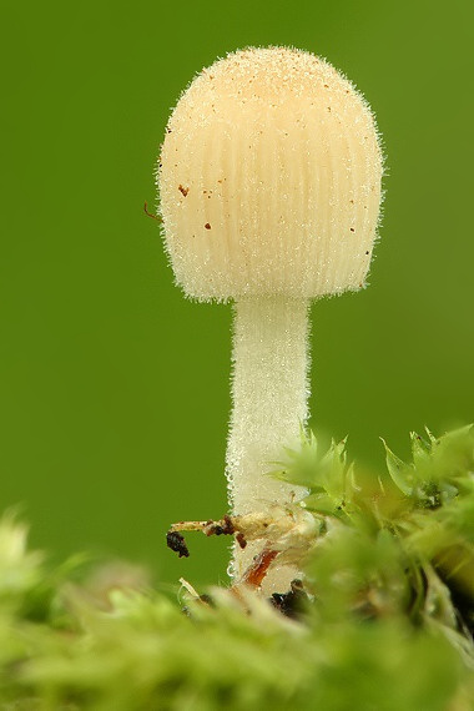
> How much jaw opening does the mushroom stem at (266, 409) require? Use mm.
about 3 millimeters
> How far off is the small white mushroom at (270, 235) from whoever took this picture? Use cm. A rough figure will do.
about 6 centimeters
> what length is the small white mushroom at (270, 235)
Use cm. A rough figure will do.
about 2 centimeters
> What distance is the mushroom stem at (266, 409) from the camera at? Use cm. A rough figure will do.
about 6 centimeters
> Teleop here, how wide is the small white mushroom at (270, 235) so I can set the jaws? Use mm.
about 9 millimeters
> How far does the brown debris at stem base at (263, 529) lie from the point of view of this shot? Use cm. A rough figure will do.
about 5 centimeters
